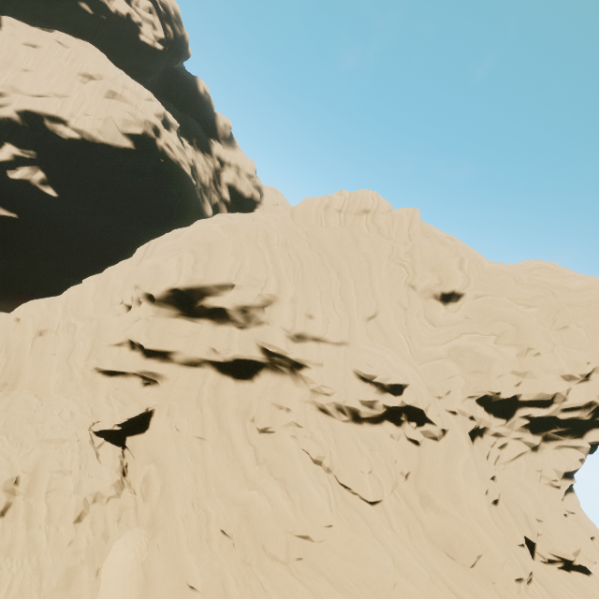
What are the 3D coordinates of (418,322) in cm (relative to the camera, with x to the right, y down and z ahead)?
(1038, 199, 2605)

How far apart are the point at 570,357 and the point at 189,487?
2589 cm

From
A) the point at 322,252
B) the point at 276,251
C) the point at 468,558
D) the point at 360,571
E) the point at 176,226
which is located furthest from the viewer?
the point at 176,226

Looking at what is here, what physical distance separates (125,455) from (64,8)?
241 feet

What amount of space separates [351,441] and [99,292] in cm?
2710

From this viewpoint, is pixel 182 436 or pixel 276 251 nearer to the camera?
pixel 182 436

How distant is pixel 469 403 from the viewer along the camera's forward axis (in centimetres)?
2011

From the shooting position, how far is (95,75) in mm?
48469

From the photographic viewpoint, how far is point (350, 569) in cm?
1483

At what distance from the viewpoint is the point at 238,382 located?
864 inches

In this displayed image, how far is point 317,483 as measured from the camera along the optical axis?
1811 centimetres

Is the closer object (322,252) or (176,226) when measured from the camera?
(322,252)

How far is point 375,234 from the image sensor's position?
107 ft

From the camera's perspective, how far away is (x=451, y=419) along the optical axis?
20.1m

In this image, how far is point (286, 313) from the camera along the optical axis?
842 inches

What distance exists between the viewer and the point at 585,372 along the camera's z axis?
781 inches

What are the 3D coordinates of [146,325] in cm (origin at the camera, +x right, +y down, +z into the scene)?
(-1146, 193, 2242)

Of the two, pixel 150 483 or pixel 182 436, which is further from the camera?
pixel 182 436

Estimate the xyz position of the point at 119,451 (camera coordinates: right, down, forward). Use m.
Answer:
(-11.63, 9.82, 19.33)

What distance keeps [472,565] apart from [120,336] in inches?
1070

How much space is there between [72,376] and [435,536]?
2656cm

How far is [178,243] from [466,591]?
95.8ft

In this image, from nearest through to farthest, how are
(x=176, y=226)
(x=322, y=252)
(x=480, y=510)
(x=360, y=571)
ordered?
(x=360, y=571)
(x=480, y=510)
(x=322, y=252)
(x=176, y=226)
